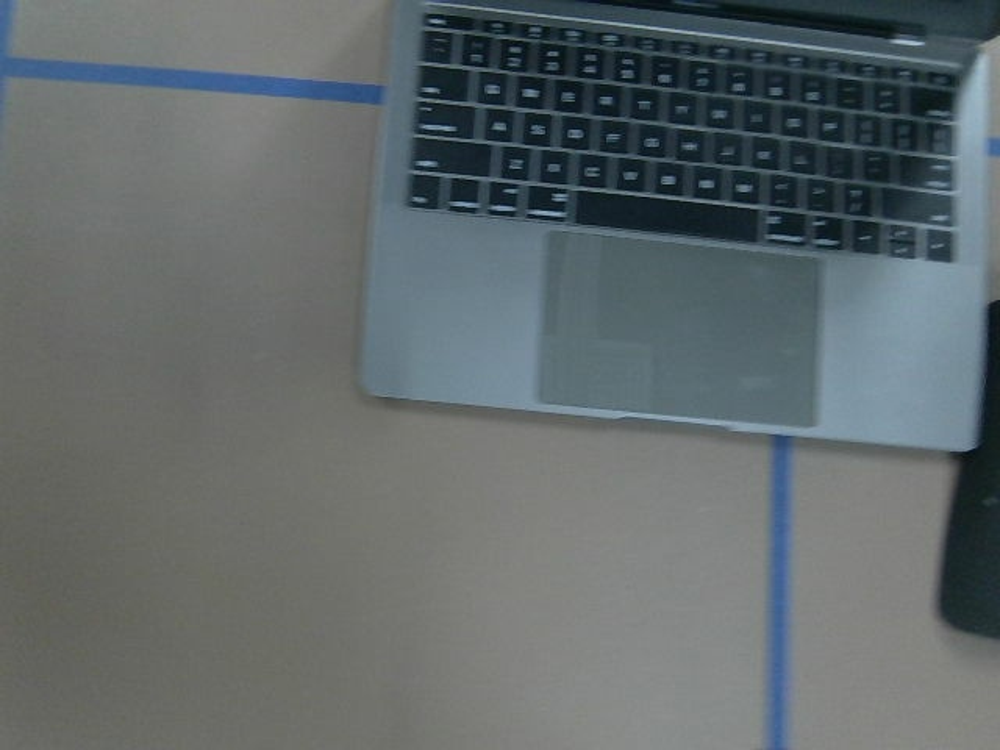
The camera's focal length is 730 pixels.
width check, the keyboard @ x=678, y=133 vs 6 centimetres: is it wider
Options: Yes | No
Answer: Yes
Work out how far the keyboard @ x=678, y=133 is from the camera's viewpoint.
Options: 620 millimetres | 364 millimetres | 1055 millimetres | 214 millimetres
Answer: 364 millimetres
